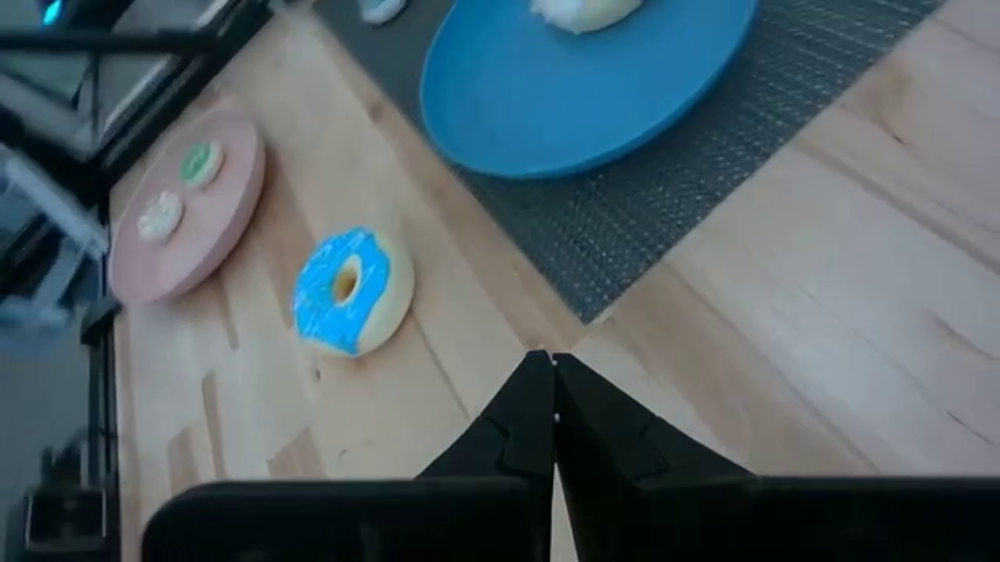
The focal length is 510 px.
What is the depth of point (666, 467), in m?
0.060
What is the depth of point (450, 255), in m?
0.305
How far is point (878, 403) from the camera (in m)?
0.179
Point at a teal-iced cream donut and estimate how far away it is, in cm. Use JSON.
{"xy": [352, 295], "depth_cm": 28.8}
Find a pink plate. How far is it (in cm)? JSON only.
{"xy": [158, 267], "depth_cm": 45.7}
